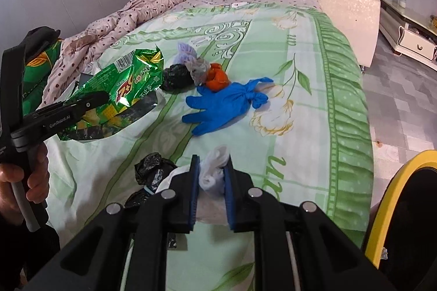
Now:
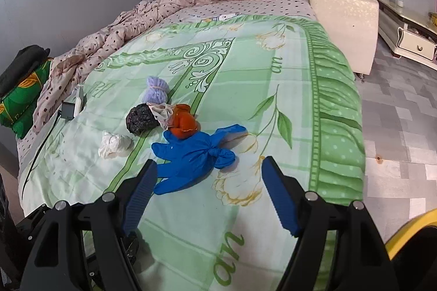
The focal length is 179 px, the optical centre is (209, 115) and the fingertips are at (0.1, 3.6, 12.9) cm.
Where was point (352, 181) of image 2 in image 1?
[361, 123]
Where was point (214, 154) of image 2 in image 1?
[251, 96]
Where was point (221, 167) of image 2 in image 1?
[258, 106]
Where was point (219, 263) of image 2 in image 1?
[267, 184]
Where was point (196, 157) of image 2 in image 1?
[236, 98]
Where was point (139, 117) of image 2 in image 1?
[175, 74]
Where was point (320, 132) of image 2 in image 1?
[332, 86]
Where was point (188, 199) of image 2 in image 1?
[228, 136]
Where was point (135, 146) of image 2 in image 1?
[167, 102]
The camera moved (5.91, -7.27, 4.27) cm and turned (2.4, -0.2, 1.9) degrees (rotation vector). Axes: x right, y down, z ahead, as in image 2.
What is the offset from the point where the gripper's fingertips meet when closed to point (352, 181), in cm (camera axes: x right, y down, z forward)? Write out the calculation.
Same point in image 1: (361, 123)
Lens distortion: too large to triangulate
Depth by eye ≈ 16.7 cm
Right of the camera ≈ 18.9 cm
Down from the camera ≈ 8.6 cm
Offset = (right, down, depth) − fingertips = (18.9, 8.6, 16.7) − (0.1, 3.6, 12.9) = (18.8, 5.0, 3.8) cm
Would the fingertips close on that exact spot? no
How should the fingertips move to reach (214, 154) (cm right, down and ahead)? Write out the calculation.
Same point in image 1: (251, 96)
Lens distortion: small
Corrected for the turn = (251, 96) rotated by (-2.4, 0.2, -1.9) degrees = (251, 102)
Shift in y = 102 − 154 = -52 px
Pixels from centre = 102 − 115 = -13 px
Depth = (focal length × move down − pixels from centre × move ahead) / shift = (179 × (-7.27) − (-13) × 4.27) / (-52) = (-1301.33 − (-55.51)) / (-52) = -1245.82 / (-52) = 24.0 cm
Right of the camera = (x − centre x) × depth / focal length = (214 − 209) × 24.0 / 179 = 0.7 cm
Down from the camera = (y − centre y) × depth / focal length = (154 − 115) × 24.0 / 179 = 5.2 cm
Offset = (right, down, depth) − fingertips = (0.7, 5.2, 24.0) − (0.1, 3.6, 12.9) = (0.6, 1.6, 11.1) cm
Would the fingertips close on that exact spot? no
